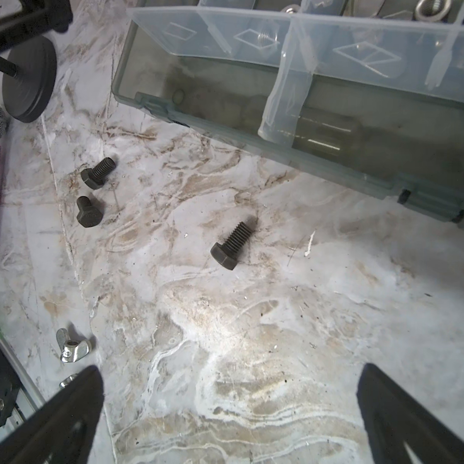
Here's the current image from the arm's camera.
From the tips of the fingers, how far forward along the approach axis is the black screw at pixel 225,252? Looking down the gripper's axis, the fingertips are behind the black screw at pixel 225,252 by 10.7 centimetres.
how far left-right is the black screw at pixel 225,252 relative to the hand To line the gripper up with the black screw at pixel 225,252, it needs to move 0.6 centimetres left.
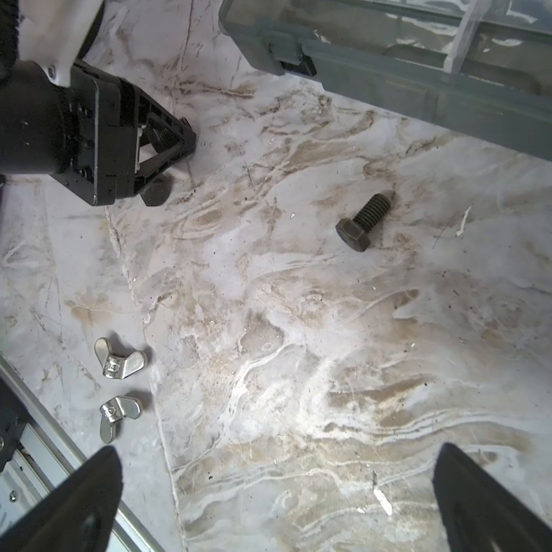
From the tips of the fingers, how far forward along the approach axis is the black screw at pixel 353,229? Looking down the gripper's axis, the fingertips are behind the black screw at pixel 353,229 by 12.5 centimetres.
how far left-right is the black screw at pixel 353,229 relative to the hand To line the gripper up with the black screw at pixel 353,229, it needs to move 4.4 centimetres right.
